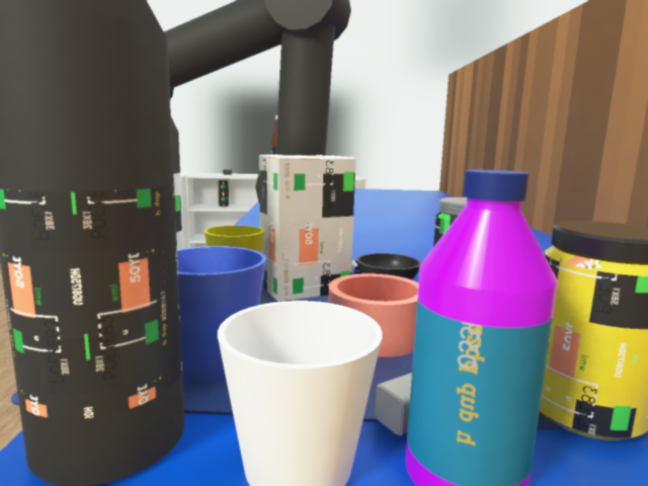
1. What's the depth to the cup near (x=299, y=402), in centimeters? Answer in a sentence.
The camera depth at the cup near (x=299, y=402) is 21.0cm.
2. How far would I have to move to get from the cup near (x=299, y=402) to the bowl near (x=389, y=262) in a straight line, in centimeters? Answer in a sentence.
The distance separating the cup near (x=299, y=402) and the bowl near (x=389, y=262) is roughly 44.0cm.
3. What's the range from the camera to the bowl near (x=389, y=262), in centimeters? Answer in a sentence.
From where the picture was taken, the bowl near (x=389, y=262) is about 63.5cm away.
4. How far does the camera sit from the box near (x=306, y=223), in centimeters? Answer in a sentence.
Seen from the camera, the box near (x=306, y=223) lies at a depth of 51.6cm.
